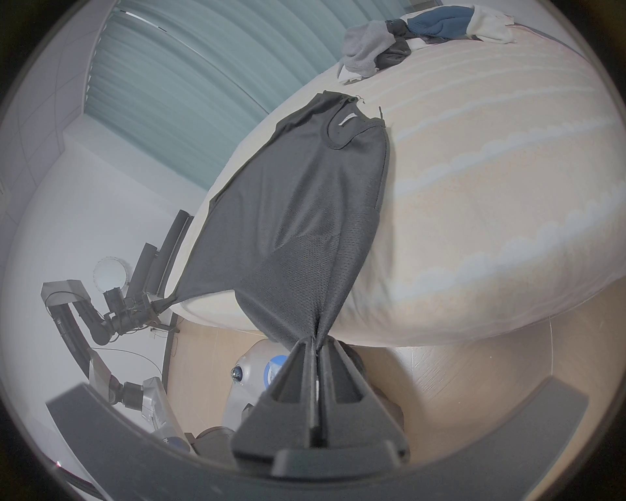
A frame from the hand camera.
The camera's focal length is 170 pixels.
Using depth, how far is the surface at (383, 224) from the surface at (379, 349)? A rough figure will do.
45 cm
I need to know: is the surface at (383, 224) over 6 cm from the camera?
Yes
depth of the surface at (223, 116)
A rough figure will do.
130 cm
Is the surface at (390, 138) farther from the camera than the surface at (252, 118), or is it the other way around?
The surface at (252, 118)
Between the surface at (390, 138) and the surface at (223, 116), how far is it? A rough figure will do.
194 cm
